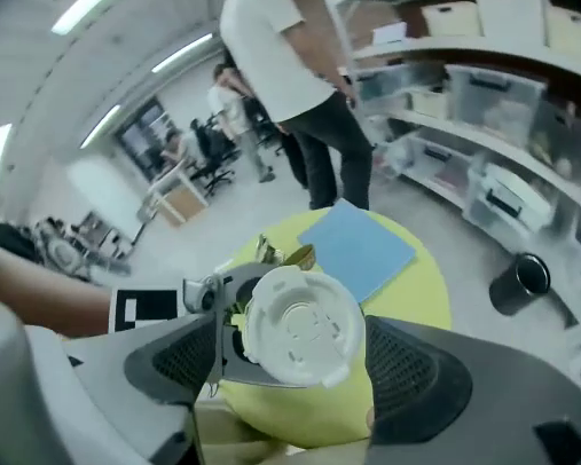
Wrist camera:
point x=209, y=251 depth:
180.6 centimetres.
estimated depth of point x=210, y=352:
7.6 centimetres.
the round white lid at x=299, y=326 distance from point x=209, y=251:
193.4 centimetres.
the round white lid at x=299, y=326 camera depth:
10.3 centimetres.
point x=154, y=132 distance from lens:
371.9 centimetres.
point x=154, y=132 to point x=421, y=265 straight line:
604.4 centimetres.
camera depth of point x=225, y=349:
13.5 centimetres.
